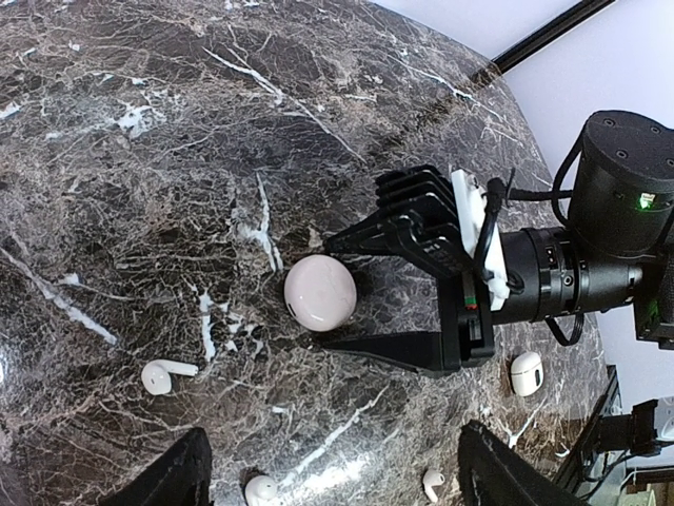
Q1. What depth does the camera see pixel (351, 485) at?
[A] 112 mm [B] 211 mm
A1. [B] 211 mm

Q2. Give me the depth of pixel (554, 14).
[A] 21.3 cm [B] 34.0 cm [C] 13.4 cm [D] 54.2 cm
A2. [D] 54.2 cm

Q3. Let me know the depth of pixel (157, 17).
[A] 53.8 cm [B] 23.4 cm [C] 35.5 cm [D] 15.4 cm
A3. [B] 23.4 cm

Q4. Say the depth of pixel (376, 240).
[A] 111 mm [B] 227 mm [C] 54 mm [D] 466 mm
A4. [B] 227 mm

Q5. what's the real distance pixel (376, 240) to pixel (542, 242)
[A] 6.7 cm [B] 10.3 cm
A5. [B] 10.3 cm

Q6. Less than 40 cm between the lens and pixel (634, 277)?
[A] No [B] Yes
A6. [B] Yes

